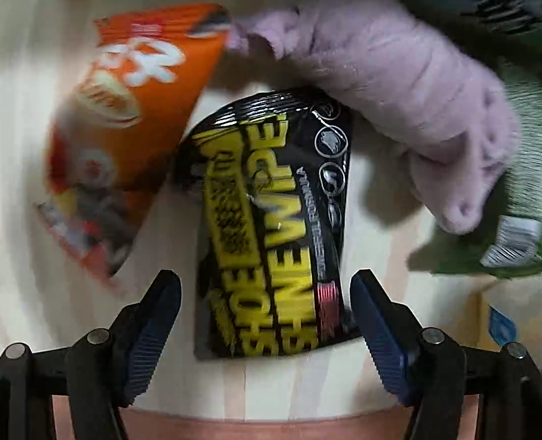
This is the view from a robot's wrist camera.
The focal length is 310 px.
In this image, the depth of point column 335, row 22 is roughly 0.085 meters.
A string stretched from point column 382, row 100 to point column 273, row 279 would measure 0.074 meters.
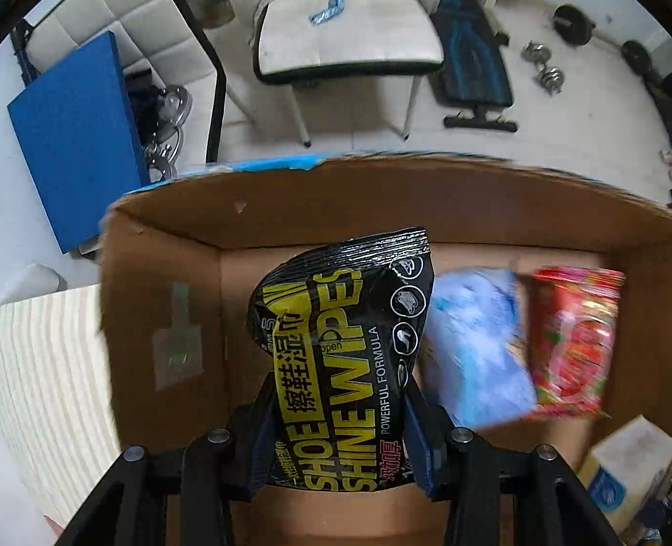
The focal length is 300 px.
In this image, the depth of point column 336, row 544 is roughly 0.161 meters.
A string stretched from point column 248, row 227 to point column 266, row 443 would measure 0.096 meters.
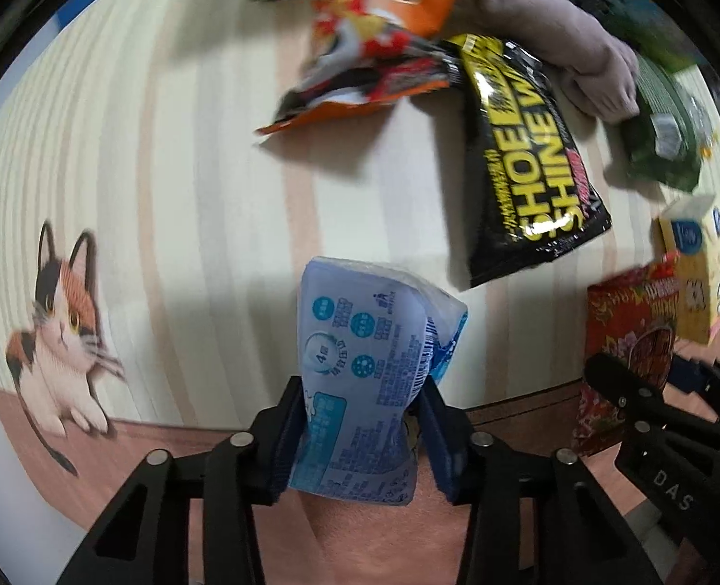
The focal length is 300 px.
In this image, the depth of point column 507, row 394 is roughly 0.131 meters.
A string stretched from point column 319, row 437 to point column 147, row 285 would measure 0.114 meters.
